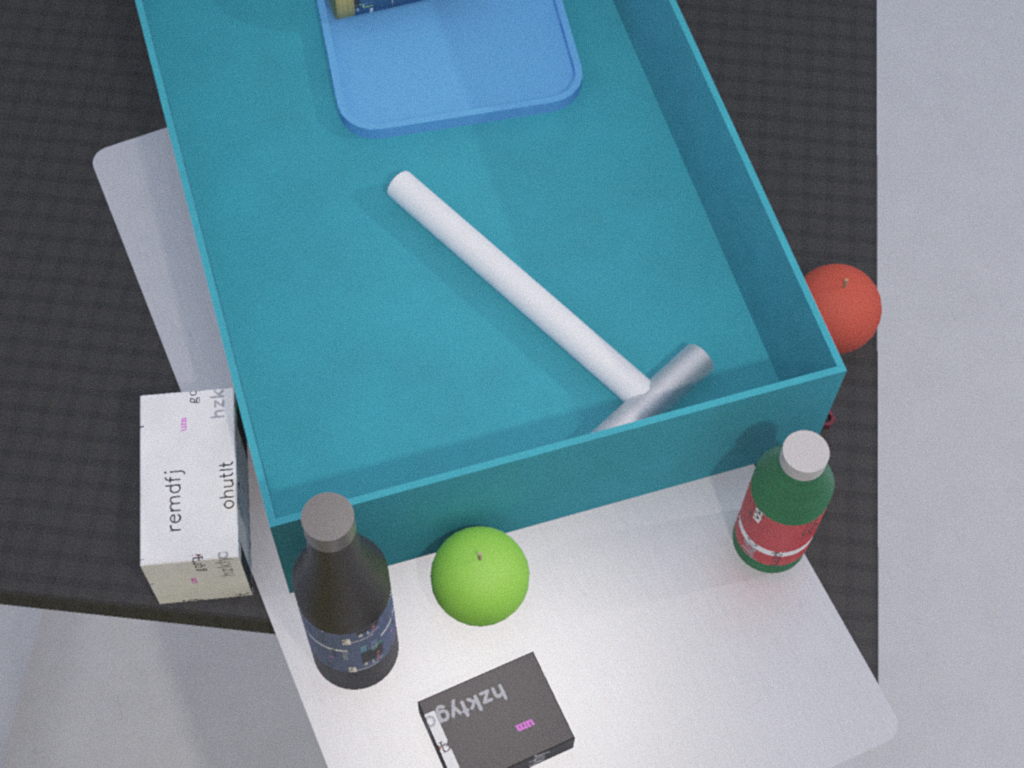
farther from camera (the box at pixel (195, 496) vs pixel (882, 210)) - Pixel (882, 210)
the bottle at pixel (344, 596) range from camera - 945 millimetres
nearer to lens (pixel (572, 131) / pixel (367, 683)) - Pixel (367, 683)
